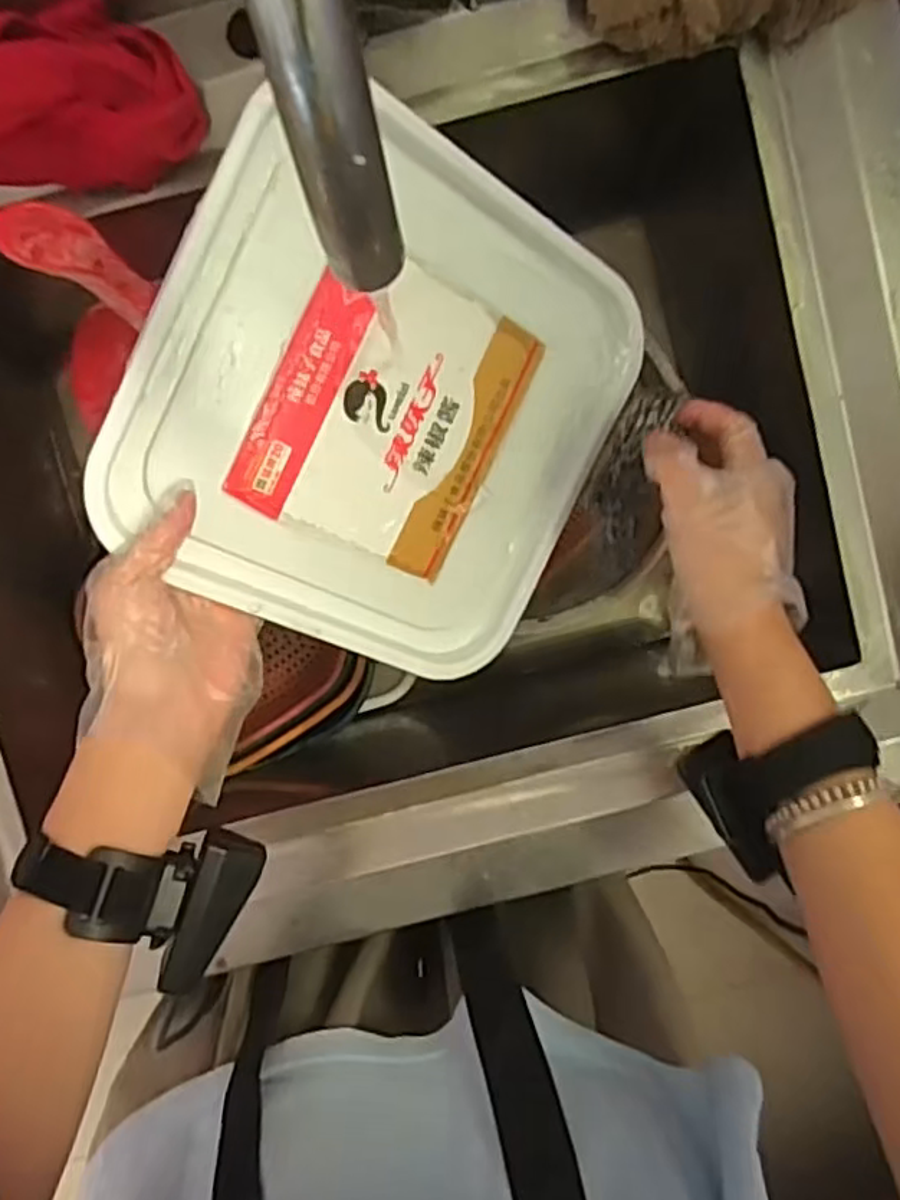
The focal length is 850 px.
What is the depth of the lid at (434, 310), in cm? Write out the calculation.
Edge pixels: (415, 113), (184, 591)
Physical size ~ 27.2 cm
Size in the image = sqrt((415 - 184)**2 + (591 - 113)**2) = 531 px
Distance from the camera = focal length * physical size / size in the image = 850 * 27.2 / 531 = 43.5 cm
